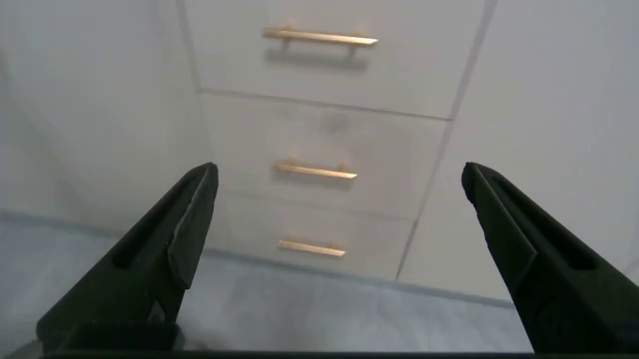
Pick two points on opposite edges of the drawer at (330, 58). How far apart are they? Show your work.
True span ~ 37.4 cm
Edges: (196, 58), (466, 58)
Span in pixels = 466 - 196 = 270 px
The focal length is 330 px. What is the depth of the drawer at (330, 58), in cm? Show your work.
Distance = focal length * true span / span in pixels = 330 * 37.4 / 270 = 45.7 cm
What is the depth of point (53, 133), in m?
0.627
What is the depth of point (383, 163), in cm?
54.1
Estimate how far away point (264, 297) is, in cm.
79.5
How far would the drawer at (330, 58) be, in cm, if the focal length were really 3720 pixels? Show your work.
Distance = focal length * true span / span in pixels = 3720 * 37.4 / 270 = 515.3 cm
